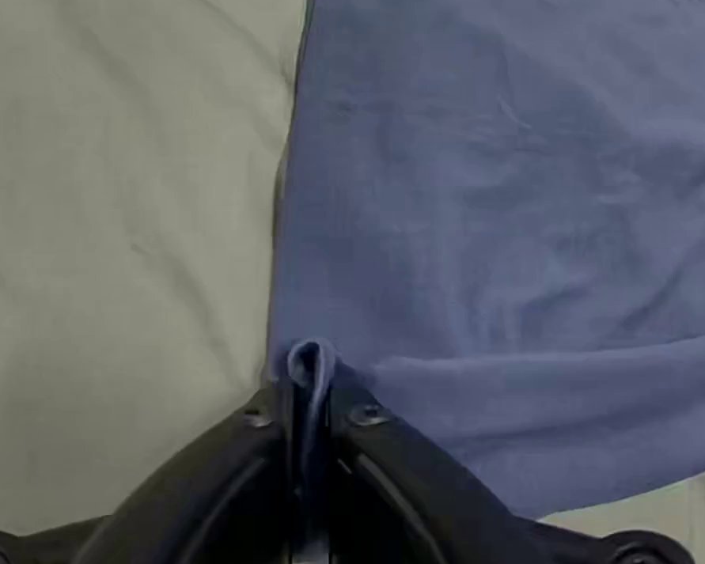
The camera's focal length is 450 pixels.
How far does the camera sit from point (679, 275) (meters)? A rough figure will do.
0.17 meters
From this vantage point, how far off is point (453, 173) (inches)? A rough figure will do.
7 inches
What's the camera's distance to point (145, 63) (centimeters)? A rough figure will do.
16 centimeters
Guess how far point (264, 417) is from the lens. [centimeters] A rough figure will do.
10 centimeters
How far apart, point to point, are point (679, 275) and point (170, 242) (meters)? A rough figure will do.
0.21 meters
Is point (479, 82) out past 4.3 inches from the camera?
Yes
